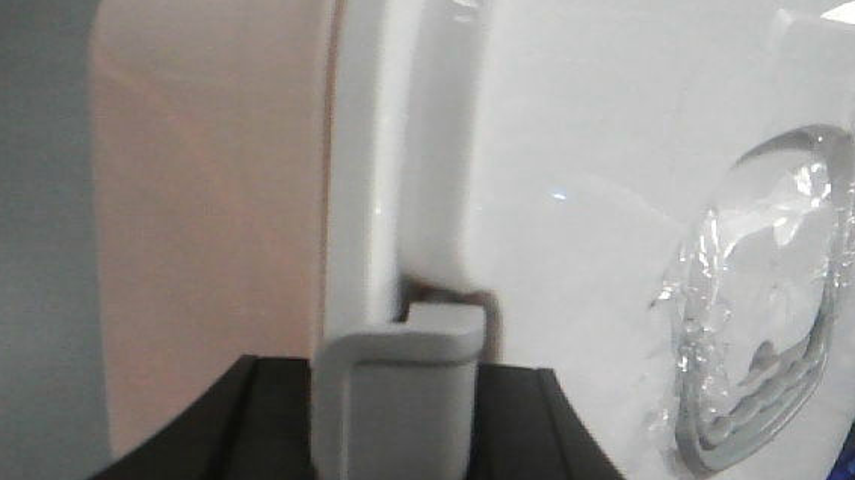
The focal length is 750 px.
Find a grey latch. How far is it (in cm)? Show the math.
Position in the image: (395, 382)
Opposite edges: (317, 474), (462, 478)
Span in pixels = sqrt((462 - 317)^2 + (478 - 474)^2) = 145 px
Actual span ≈ 1.8 cm
Distance = focal length * actual span / span in pixels = 750 * 1.8 / 145 = 9.3 cm
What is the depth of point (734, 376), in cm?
19.9
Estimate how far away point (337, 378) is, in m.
0.092
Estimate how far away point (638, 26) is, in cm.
12.2
